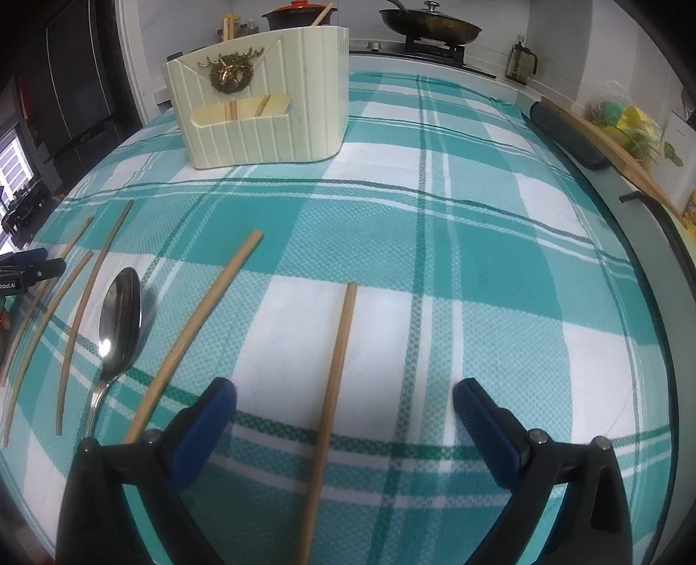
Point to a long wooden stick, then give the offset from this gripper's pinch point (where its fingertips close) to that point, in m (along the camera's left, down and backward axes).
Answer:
(336, 369), offset (0.004, -0.006, 0.014)

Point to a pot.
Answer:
(296, 15)

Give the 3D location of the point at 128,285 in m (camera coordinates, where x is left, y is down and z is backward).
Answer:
(0.118, -0.008, -0.111)

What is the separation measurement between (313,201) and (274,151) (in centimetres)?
7.6

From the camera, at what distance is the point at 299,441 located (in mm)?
98

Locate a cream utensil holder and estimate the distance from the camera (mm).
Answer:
(260, 96), 156 mm

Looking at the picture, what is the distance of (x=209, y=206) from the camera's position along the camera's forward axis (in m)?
0.180

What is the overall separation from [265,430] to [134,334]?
8.8 centimetres

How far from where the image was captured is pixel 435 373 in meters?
0.112

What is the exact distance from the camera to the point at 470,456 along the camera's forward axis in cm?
9.1

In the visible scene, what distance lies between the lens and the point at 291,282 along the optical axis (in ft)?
0.460

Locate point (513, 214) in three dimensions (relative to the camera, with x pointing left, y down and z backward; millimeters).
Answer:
(-137, -70, -175)

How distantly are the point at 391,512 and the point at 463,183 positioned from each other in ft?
0.762

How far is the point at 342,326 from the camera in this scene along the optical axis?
126 millimetres

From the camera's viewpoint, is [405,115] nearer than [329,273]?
No

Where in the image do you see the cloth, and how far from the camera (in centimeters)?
(478, 261), 14.7 centimeters

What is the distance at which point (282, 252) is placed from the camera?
0.498ft

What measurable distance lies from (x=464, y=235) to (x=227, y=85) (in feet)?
0.694

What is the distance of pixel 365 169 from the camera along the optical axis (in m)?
0.202

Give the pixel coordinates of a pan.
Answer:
(431,23)

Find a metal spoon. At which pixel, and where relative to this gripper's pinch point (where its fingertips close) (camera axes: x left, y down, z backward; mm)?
[119, 321], offset (122, -25, 23)

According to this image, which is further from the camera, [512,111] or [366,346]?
[512,111]

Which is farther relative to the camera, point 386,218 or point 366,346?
point 386,218
